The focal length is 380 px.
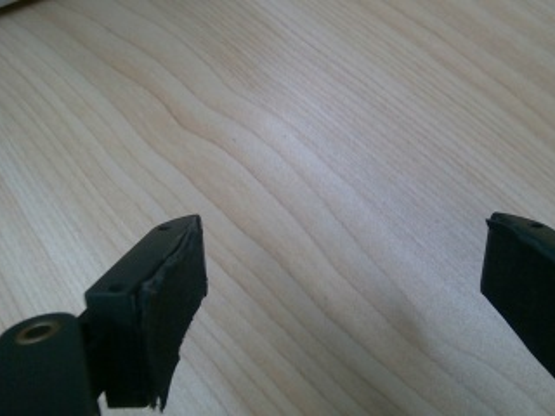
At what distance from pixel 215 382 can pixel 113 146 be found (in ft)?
0.340

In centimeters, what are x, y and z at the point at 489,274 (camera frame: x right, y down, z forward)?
(5.3, 1.7, 8.9)

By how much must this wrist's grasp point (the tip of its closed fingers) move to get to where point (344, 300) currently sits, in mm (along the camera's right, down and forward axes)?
(4, 26, 19)

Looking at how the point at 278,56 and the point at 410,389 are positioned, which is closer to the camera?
the point at 410,389

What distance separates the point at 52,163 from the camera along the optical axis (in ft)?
0.537

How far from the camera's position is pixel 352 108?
0.525 ft

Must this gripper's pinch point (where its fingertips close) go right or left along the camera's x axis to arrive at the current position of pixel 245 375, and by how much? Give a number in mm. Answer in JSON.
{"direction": "left", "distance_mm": 29}

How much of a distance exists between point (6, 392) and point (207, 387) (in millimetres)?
82

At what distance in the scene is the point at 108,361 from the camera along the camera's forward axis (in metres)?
0.066

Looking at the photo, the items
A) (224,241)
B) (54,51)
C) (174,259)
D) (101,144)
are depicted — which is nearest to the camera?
(174,259)

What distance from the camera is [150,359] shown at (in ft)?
0.215

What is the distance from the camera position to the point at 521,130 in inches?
5.83

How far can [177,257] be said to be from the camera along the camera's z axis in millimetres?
79

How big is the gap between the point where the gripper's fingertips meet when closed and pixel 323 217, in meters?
0.031

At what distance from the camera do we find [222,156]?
0.157 meters

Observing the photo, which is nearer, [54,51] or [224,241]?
[224,241]

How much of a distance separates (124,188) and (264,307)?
0.245 feet

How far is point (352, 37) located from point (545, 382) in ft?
0.521

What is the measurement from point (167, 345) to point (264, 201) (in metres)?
0.081

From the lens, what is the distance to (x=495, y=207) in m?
0.137

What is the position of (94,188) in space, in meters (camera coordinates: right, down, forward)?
(-0.073, -0.008, 0.157)

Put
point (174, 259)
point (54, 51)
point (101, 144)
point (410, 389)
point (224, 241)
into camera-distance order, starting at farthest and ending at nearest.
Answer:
point (54, 51), point (101, 144), point (224, 241), point (410, 389), point (174, 259)

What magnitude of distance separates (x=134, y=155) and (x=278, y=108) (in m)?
0.063

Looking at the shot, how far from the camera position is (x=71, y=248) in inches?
5.83

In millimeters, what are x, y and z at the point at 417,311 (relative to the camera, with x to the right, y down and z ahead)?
(48, 36, 126)

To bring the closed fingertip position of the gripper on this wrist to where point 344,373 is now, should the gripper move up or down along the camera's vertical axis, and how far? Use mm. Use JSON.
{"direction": "down", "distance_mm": 47}

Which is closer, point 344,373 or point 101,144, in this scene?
point 344,373
